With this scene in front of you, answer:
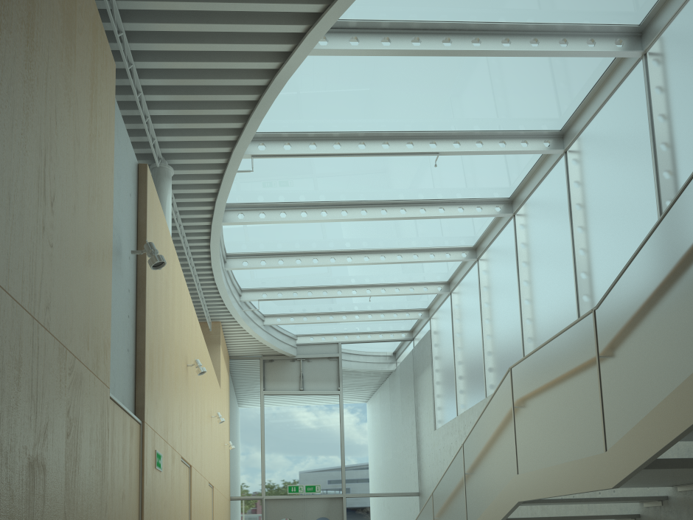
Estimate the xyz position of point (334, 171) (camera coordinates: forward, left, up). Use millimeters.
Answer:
(9095, 158, 1109)

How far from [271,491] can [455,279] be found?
261 inches

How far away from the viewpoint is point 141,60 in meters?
6.16

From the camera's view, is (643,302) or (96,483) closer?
(96,483)

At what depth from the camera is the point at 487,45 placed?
6965mm

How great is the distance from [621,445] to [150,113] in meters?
5.32

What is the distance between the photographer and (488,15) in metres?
6.83

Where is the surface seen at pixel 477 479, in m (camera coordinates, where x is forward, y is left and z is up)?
(6.39, -1.41, -2.28)

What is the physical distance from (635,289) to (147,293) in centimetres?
348

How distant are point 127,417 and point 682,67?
5.82 metres

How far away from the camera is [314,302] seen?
13.9 m

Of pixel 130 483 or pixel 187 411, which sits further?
pixel 187 411

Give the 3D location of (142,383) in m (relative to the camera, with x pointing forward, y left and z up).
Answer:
(4.68, 1.54, -0.90)

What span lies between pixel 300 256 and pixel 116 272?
714cm

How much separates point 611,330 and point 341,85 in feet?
14.5

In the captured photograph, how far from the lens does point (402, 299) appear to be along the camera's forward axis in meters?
14.2

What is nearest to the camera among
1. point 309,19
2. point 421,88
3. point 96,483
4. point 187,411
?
point 96,483

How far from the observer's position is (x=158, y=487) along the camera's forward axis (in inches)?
195

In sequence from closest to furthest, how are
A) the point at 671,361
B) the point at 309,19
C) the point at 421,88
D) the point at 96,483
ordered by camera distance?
the point at 96,483 < the point at 671,361 < the point at 309,19 < the point at 421,88

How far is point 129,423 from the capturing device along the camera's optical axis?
165 inches

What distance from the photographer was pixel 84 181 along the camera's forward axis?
11.4 ft

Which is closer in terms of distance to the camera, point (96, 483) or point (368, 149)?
point (96, 483)

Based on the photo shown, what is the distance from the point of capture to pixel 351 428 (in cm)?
1534
